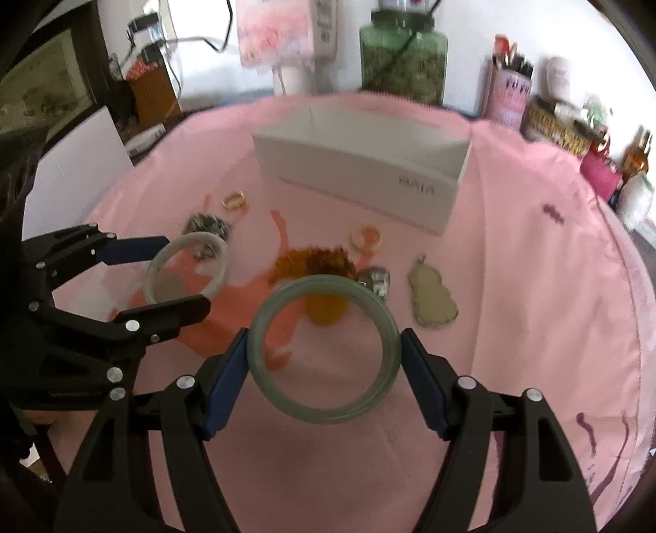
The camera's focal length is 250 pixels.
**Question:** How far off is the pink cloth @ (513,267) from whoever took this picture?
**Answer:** About 15.1 centimetres

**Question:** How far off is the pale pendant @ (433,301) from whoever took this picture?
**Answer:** About 14.4 centimetres

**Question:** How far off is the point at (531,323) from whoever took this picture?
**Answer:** About 12.4 centimetres

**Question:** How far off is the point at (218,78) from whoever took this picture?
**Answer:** About 42.0 centimetres

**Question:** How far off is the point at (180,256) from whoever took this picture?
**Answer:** About 18.5 centimetres

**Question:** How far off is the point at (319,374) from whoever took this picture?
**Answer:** About 12.6 centimetres

